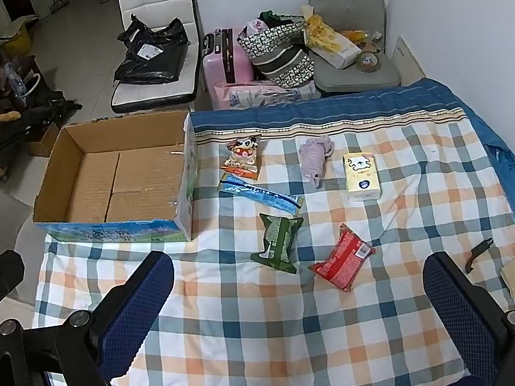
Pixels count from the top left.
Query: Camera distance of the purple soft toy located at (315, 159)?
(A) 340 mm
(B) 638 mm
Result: (B) 638 mm
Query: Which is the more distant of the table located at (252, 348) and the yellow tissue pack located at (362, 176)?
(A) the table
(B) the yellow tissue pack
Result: (B) the yellow tissue pack
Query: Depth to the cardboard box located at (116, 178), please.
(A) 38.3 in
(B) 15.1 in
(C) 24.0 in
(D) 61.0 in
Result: (C) 24.0 in
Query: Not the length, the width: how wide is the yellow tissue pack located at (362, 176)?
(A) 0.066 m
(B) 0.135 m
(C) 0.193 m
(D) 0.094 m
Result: (A) 0.066 m
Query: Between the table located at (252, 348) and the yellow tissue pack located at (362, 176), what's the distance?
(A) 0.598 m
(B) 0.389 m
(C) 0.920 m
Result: (B) 0.389 m
